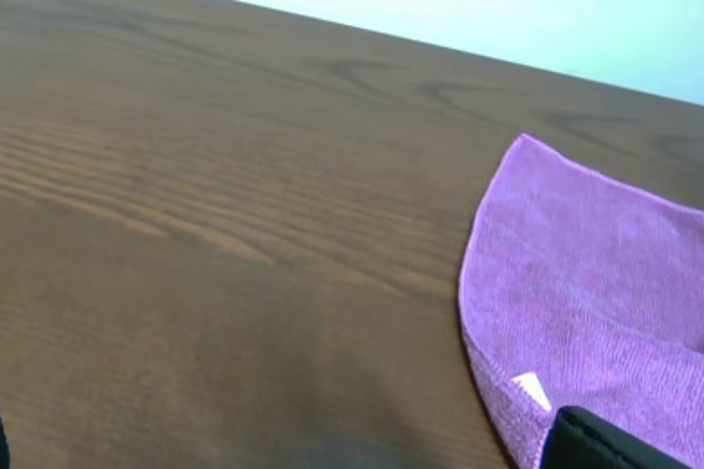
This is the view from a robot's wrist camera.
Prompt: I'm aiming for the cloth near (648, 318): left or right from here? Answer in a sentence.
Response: In this image, the cloth near (648, 318) sits on the gripper's right.

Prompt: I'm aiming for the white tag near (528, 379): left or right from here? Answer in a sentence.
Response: In this image, the white tag near (528, 379) sits on the gripper's right.

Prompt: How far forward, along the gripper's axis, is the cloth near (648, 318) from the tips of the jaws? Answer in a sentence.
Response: Along the gripper's pointing direction, the cloth near (648, 318) lies ahead of the fingertips by 209 millimetres.

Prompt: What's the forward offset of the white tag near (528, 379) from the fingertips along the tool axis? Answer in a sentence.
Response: The along-axis distance from the fingertips to the white tag near (528, 379) works out to 155 millimetres.

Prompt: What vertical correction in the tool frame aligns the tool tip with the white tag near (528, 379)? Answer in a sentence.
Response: The TCP, moving up or down in the gripper's own frame to center on the white tag near (528, 379), needs to go 121 millimetres down.

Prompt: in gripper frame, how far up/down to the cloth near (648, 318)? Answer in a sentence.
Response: The gripper's vertical error to the cloth near (648, 318), expressed in its own frame, is 123 millimetres down.

